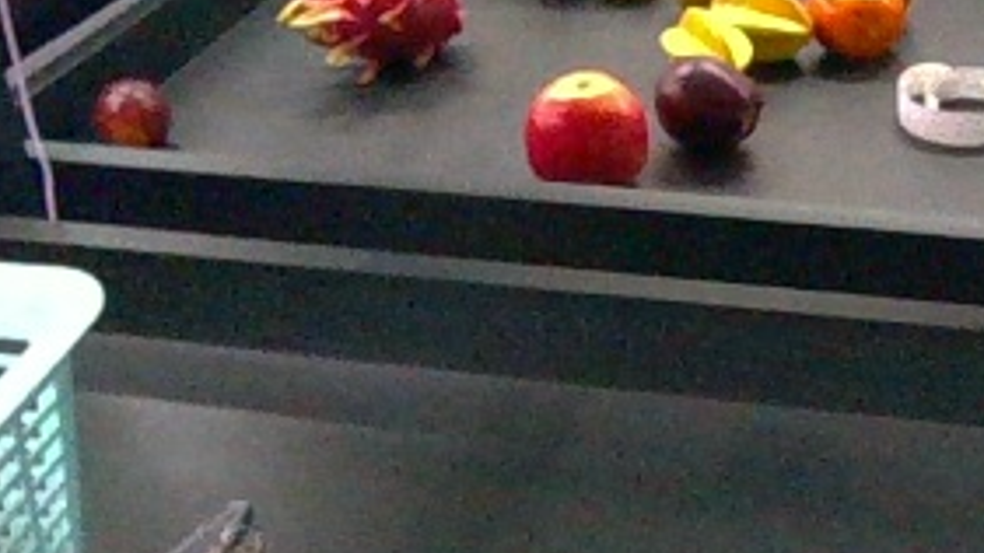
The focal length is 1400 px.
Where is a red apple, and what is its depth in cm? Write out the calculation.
Pixel: (583, 120)
Edge pixels: (527, 127), (646, 127)
Apparent size = 646 - 527 = 119 px
Actual size: about 8.7 cm
Distance from the camera = focal length * actual size / apparent size = 1400 * 8.7 / 119 = 102.4 cm
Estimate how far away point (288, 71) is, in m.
1.22
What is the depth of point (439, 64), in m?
1.22
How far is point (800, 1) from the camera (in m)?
1.34
